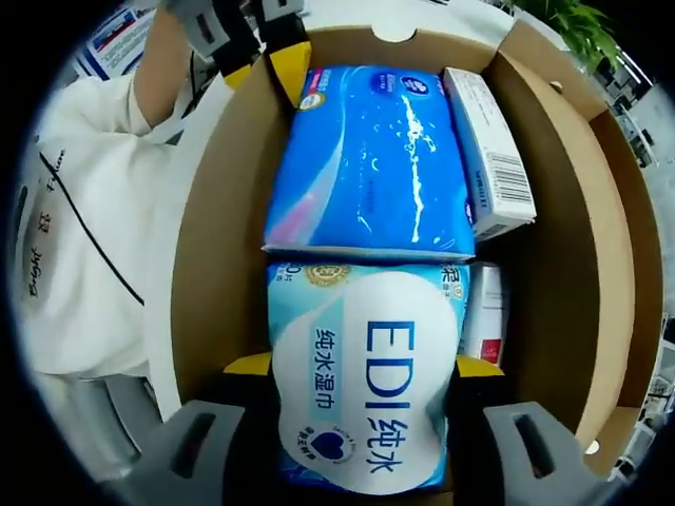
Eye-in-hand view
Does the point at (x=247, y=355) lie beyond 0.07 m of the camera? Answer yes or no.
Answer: yes
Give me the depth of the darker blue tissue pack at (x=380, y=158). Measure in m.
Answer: 0.093 m
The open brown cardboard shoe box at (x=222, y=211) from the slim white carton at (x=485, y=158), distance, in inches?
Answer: 4.8 in
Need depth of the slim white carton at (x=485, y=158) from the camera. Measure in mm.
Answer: 86 mm
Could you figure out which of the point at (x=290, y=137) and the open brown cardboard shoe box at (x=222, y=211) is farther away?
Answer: the point at (x=290, y=137)
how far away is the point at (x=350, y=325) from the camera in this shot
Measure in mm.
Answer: 74 mm
